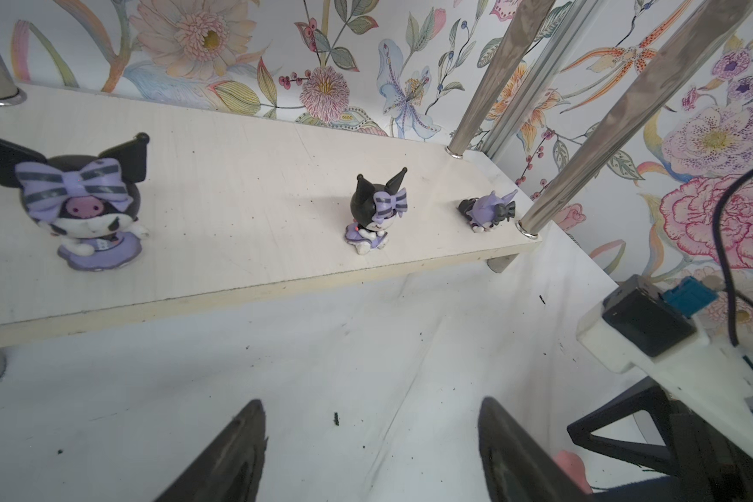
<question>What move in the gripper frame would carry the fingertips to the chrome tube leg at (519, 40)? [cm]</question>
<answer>right 18.0, up 14.3, forward 35.0</answer>
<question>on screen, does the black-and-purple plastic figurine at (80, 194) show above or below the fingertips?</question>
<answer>above</answer>
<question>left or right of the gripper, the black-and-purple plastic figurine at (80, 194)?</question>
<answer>left</answer>
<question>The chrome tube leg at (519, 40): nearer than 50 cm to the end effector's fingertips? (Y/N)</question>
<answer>Y</answer>
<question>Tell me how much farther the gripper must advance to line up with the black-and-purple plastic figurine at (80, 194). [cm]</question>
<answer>5.3</answer>
